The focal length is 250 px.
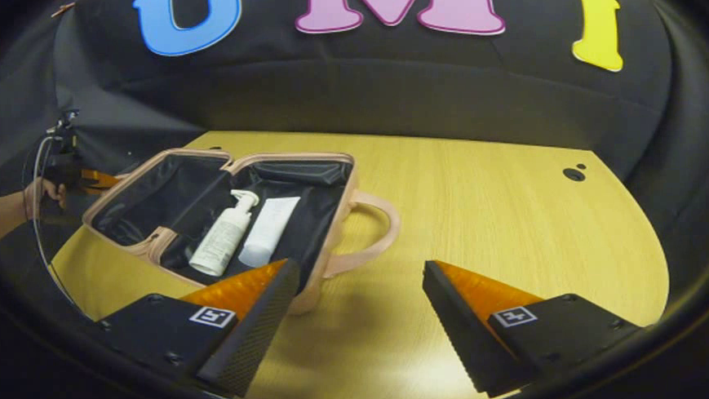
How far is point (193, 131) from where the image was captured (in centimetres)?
64.0

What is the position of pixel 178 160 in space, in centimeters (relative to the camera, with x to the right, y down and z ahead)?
(-36.9, -8.4, 40.7)

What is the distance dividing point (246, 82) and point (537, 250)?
0.66m

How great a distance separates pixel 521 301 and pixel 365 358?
189 mm

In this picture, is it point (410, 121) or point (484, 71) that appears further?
point (410, 121)

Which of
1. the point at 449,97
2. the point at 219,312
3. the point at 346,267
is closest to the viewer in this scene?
the point at 219,312

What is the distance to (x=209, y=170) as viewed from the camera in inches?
14.73

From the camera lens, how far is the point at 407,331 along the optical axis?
0.22 m

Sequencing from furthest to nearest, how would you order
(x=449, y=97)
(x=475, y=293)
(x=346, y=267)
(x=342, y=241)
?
(x=449, y=97) → (x=342, y=241) → (x=346, y=267) → (x=475, y=293)

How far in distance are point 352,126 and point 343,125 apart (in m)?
0.02

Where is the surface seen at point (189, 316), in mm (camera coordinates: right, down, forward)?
(-61, 51, 63)

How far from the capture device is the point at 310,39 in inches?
13.56

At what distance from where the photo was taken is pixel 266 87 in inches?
18.28

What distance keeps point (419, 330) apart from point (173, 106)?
2.762ft

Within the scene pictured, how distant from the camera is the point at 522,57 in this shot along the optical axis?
0.28 m

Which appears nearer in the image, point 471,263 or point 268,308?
point 268,308

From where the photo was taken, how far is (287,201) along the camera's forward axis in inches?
14.88

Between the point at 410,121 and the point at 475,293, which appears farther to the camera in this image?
the point at 410,121

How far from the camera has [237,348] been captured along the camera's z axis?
5.7 cm

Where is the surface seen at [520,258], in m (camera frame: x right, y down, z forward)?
(0.226, 0.097, 0.269)

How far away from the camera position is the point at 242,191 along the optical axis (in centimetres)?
37.1

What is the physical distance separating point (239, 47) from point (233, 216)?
1.258 ft

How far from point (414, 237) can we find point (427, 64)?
333mm
